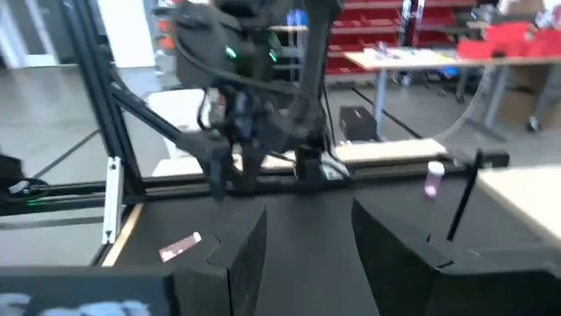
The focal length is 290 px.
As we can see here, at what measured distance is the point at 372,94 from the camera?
4.207 meters

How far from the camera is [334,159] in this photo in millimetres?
627

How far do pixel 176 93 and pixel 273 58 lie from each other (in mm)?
2094

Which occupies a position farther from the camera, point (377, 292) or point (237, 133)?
point (237, 133)

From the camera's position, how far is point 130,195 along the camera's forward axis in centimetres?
55.9

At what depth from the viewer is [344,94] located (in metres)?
4.239

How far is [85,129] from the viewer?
318.2cm

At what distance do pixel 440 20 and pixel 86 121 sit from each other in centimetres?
505.4

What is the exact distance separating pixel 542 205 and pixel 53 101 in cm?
537.4

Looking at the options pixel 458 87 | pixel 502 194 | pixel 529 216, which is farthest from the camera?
pixel 458 87

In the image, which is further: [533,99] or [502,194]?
[533,99]

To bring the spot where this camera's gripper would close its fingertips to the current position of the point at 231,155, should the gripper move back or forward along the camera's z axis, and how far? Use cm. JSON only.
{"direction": "forward", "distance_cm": 22.1}

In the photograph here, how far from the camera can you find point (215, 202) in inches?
22.04

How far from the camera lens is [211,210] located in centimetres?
53.7

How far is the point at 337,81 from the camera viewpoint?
458.3cm

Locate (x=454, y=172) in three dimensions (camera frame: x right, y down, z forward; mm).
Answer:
(381, 28, 620)

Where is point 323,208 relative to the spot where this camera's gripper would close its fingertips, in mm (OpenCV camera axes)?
(69, 74, 427)

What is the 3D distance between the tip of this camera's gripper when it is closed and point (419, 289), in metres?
0.052

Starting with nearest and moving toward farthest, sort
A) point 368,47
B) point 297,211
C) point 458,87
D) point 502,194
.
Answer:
point 502,194 → point 297,211 → point 458,87 → point 368,47

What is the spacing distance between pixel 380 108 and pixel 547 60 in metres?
1.352

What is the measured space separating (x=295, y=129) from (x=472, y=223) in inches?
14.73

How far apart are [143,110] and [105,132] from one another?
8.0 centimetres

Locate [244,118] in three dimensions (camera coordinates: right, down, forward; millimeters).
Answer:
(-45, -51, 350)

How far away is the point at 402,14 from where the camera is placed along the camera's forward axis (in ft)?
13.404

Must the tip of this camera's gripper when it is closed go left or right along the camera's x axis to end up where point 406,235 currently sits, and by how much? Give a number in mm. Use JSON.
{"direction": "right", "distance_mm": 21}

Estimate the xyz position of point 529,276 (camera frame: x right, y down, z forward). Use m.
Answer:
(0.033, 0.016, 0.038)

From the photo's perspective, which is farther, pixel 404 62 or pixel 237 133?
pixel 404 62
